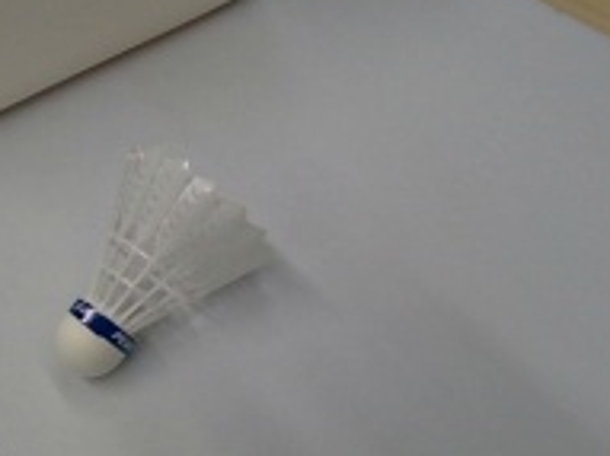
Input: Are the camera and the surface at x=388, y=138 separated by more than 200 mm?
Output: yes
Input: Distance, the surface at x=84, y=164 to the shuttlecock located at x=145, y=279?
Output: 104 mm
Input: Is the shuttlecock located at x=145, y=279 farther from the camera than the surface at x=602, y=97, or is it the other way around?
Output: the surface at x=602, y=97
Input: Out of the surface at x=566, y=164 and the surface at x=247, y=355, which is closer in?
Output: the surface at x=247, y=355
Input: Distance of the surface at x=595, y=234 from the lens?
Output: 288 mm
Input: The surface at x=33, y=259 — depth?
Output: 278 mm
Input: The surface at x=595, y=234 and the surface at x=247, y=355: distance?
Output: 149 mm
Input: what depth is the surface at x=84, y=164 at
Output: 314 mm
